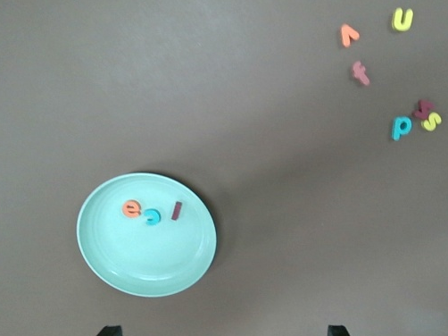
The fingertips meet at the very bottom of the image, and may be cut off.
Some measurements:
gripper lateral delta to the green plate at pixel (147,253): left: 143 millimetres
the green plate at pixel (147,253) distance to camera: 526 millimetres
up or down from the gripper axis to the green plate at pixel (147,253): down
